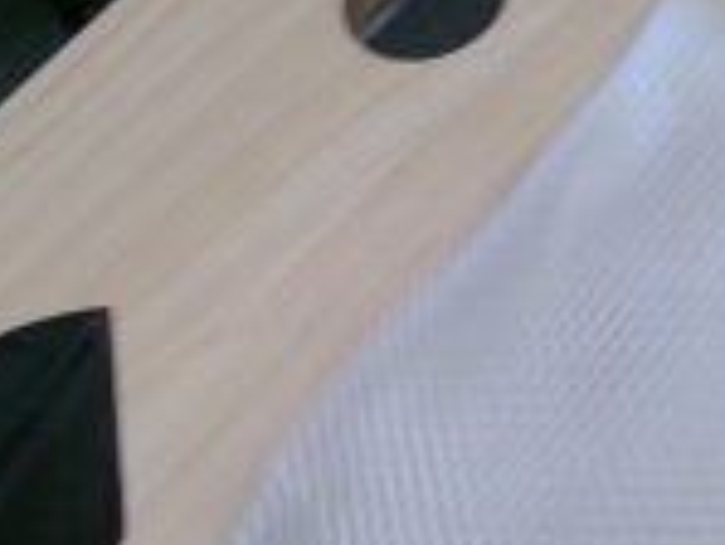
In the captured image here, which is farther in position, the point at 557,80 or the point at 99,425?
the point at 557,80

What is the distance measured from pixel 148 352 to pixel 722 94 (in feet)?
0.540

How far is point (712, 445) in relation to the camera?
0.766 ft

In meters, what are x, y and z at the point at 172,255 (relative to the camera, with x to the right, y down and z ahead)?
(-0.052, -0.004, 0.295)

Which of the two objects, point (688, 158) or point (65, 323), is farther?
point (688, 158)

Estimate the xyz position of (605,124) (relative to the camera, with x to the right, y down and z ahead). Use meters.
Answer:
(0.064, -0.039, 0.283)

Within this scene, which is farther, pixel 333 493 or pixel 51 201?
pixel 51 201

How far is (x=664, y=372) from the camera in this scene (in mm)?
245

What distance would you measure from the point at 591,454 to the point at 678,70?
11.0 centimetres

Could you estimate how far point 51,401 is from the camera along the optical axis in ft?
0.285

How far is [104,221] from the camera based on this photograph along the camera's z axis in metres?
0.307

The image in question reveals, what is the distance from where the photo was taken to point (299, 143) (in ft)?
0.996

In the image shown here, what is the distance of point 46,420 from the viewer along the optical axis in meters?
0.084

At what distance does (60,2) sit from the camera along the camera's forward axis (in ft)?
3.568

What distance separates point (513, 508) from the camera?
237 millimetres

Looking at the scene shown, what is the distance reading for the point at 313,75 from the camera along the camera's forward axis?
31.4cm

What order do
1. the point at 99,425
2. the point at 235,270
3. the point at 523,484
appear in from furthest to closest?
1. the point at 235,270
2. the point at 523,484
3. the point at 99,425

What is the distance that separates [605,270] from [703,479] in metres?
0.058

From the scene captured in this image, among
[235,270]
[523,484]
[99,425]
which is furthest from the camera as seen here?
[235,270]

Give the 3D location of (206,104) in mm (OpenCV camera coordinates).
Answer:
(-46, -49, 318)

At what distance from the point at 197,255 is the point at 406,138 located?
6.6 centimetres

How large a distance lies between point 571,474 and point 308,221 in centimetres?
10.1

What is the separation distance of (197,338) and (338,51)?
0.318 ft
